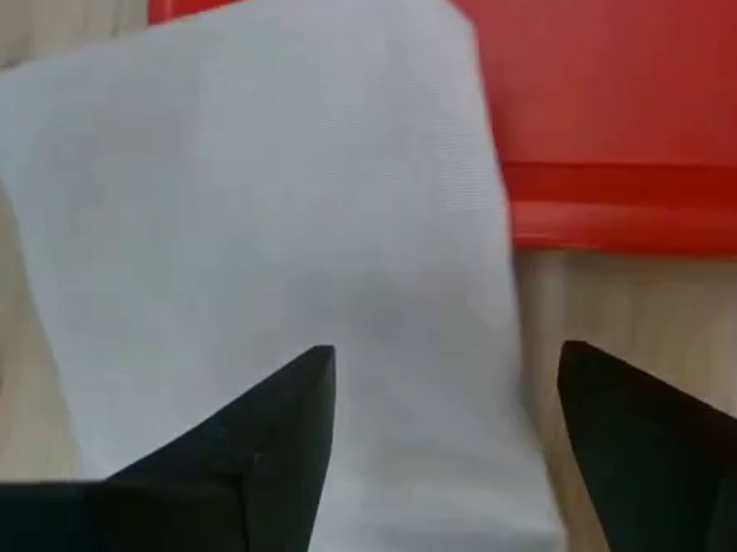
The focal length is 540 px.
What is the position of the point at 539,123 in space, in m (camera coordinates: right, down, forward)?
(0.042, -0.037, 0.130)

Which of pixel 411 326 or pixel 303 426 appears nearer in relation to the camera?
pixel 303 426

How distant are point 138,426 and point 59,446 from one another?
0.112ft

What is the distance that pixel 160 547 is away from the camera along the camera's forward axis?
0.042m

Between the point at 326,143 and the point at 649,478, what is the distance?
9.8cm

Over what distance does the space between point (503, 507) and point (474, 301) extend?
0.048 metres

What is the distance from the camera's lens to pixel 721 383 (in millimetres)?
110

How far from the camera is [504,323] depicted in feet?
0.390

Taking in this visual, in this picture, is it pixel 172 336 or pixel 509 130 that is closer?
pixel 509 130

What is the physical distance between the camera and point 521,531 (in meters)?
0.120

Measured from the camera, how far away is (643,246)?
0.331 feet

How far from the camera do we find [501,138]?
0.436 ft

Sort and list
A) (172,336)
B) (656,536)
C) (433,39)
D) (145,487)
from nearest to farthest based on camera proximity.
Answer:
1. (145,487)
2. (656,536)
3. (433,39)
4. (172,336)

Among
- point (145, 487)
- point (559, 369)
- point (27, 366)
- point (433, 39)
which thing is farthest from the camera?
point (27, 366)

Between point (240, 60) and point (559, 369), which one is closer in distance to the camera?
point (559, 369)

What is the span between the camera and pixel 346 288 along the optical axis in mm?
134

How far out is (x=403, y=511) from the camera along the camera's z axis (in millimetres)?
129

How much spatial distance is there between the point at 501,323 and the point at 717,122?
0.216 feet

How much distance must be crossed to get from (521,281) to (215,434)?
84 mm

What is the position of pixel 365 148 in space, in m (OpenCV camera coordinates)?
(-0.001, -0.030, 0.128)

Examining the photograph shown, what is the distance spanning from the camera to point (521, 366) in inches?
4.84

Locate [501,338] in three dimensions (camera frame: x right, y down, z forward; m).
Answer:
(0.030, 0.014, 0.120)

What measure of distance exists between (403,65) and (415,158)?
2.2 centimetres
